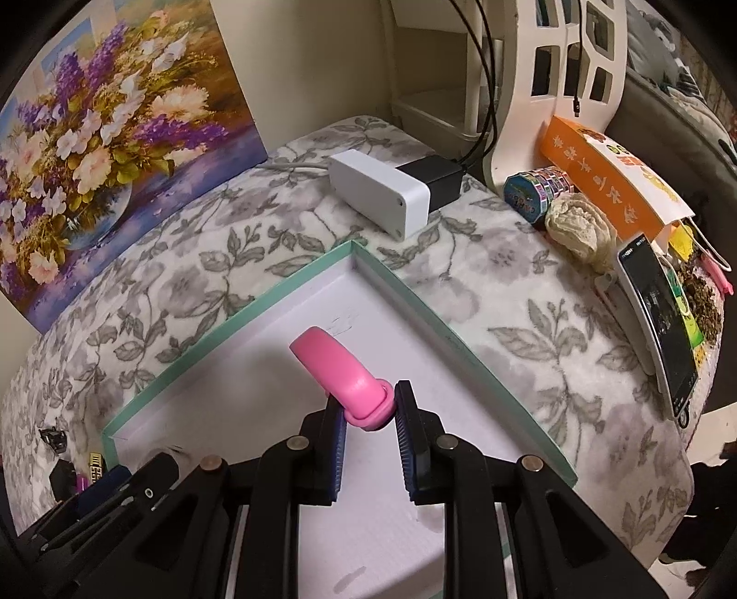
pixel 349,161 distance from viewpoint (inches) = 9.3
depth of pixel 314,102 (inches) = 14.4
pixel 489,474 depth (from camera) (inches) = 2.6
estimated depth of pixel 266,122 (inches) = 13.8
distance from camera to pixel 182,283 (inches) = 10.0
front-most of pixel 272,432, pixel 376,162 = pixel 272,432
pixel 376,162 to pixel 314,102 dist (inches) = 10.5
